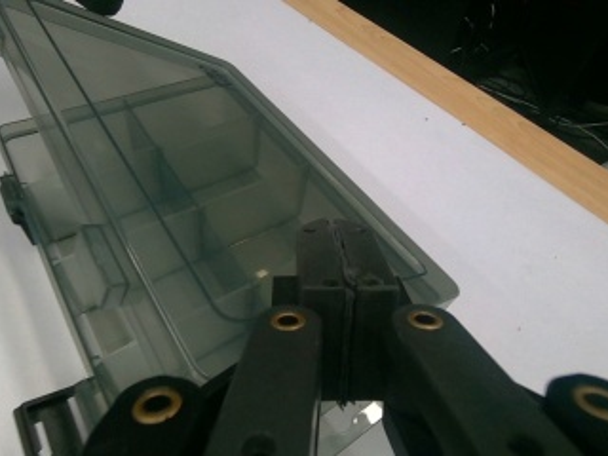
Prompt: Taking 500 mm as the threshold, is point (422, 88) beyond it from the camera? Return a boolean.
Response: False

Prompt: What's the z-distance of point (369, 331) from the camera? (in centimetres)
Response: The camera is 7.8 cm from point (369, 331).

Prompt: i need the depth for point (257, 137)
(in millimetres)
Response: The camera is 245 mm from point (257, 137).

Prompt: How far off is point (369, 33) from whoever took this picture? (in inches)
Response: About 18.6 in from the camera.

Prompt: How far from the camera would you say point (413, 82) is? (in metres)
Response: 0.414 m from the camera.

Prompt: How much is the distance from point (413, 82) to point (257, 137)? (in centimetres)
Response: I'd say 23.6 cm.

